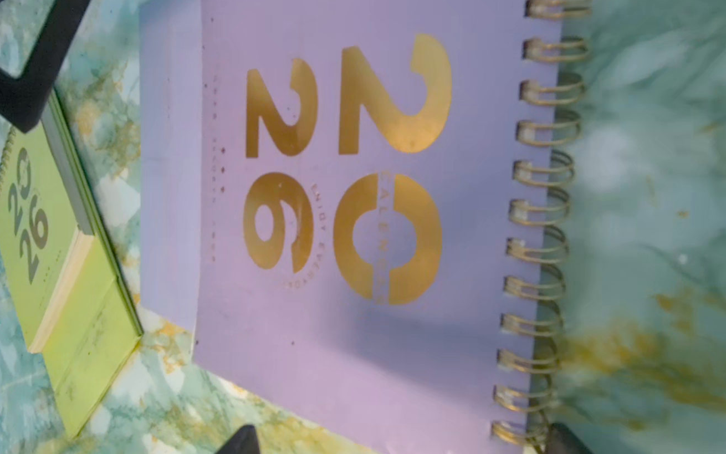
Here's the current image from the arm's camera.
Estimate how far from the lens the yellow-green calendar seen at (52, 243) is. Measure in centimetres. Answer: 27.8 cm
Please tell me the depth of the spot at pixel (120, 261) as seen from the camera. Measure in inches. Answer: 9.4 in
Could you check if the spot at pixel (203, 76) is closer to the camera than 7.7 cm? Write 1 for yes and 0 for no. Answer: 0
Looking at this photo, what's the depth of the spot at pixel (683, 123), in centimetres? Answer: 7.6 cm
